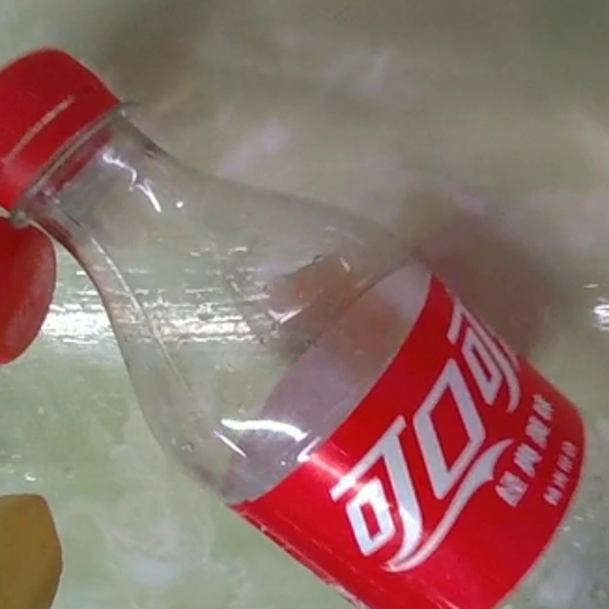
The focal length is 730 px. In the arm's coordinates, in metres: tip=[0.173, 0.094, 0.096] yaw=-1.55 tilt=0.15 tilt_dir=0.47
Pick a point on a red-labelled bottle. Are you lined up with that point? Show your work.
Red-labelled bottle: at (417, 473)
Spot straight below the gripper: (429, 382)
Offset right in the picture ≈ -0.002 m
Offset up in the picture ≈ -0.013 m
Picture right, in the arm's axes = (cos(yaw), sin(yaw)) = (cos(-1.55), sin(-1.55)) = (0.021, -1.000)
Picture up, in the arm's axes = (-sin(yaw), cos(yaw)) = (1.000, 0.021)
Move = offset right · picture right + offset up · picture up = -0.002 · (0.021, -1.000) + (-0.013) · (1.000, 0.021) = (-0.013, 0.002) m
Target = tip + move = (0.173, 0.094) + (-0.013, 0.002) = (0.160, 0.096) m
Distance to move = √((-0.013)² + 0.002²) = 0.013 m
Lined up (within 0.02 m)? 0.013 < 0.02, so yes
